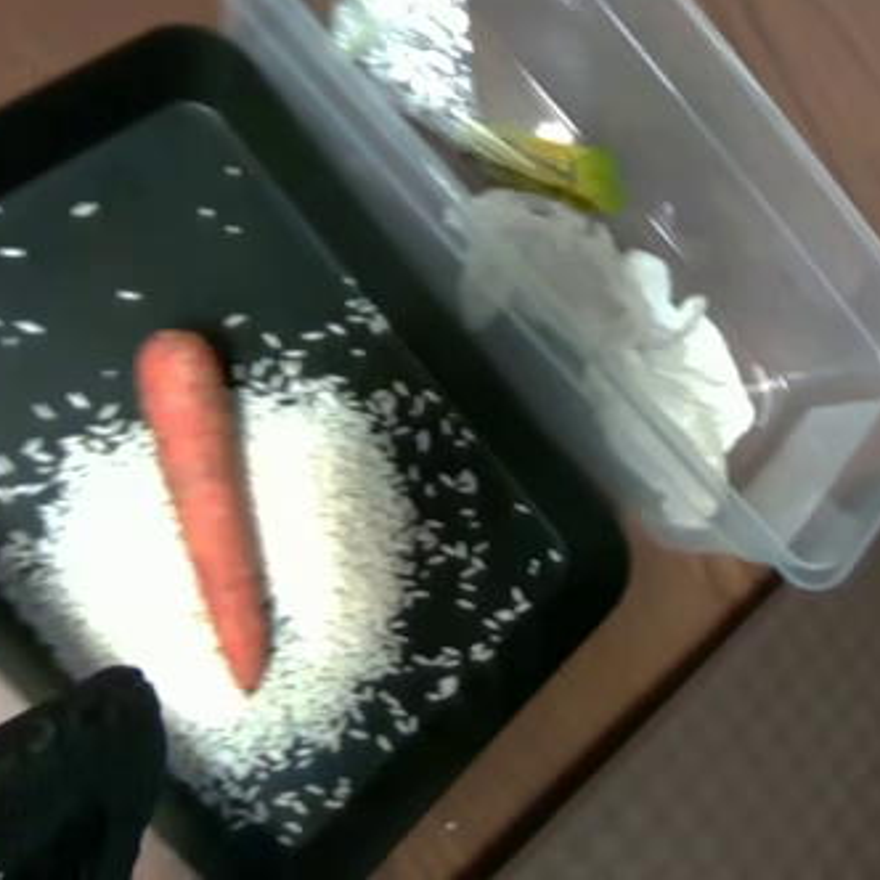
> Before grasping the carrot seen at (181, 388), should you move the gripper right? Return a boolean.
false
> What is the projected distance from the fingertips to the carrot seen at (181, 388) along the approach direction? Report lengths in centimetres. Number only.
20
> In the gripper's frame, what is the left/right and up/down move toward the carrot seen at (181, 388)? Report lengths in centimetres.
left by 13, down by 5
